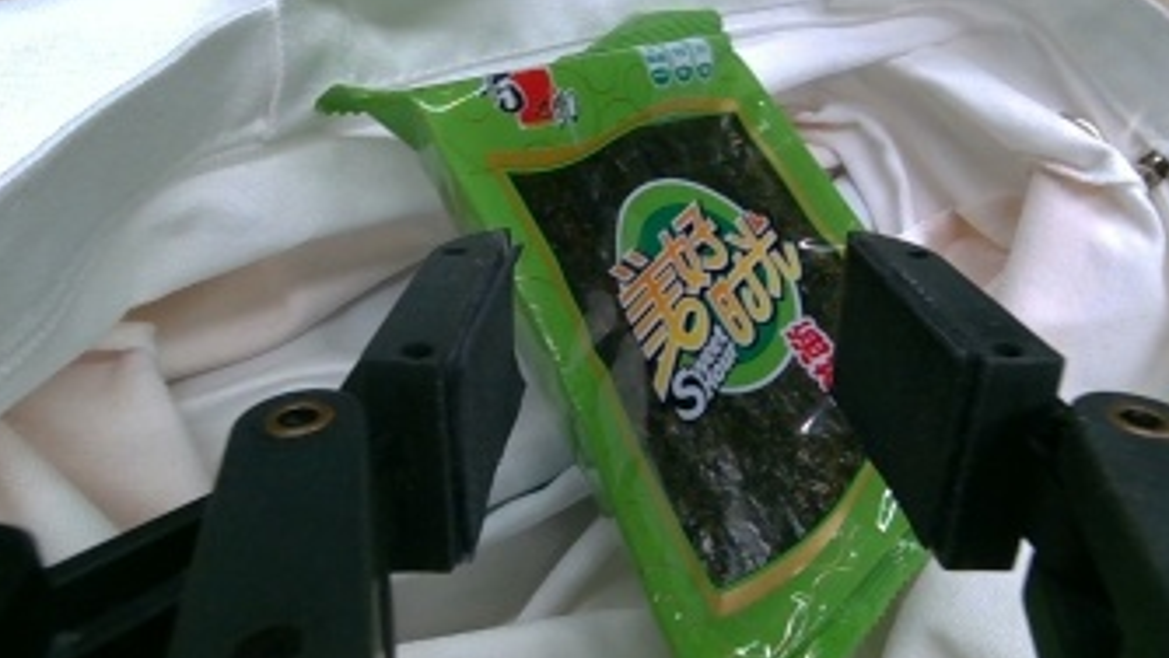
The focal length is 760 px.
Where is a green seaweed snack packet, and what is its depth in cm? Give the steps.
Pixel: (621, 152)
Edges: (531, 70), (870, 626)
Span in the image = √((870 - 531)² + (626 - 70)²) = 651 px
Actual span ≈ 12.7 cm
Depth = focal length · actual span / span in the image = 760 · 12.7 / 651 = 14.8 cm
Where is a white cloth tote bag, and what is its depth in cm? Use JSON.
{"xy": [162, 232], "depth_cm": 13.8}
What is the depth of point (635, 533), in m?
0.132
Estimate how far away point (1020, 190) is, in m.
0.235
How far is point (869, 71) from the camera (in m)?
0.249
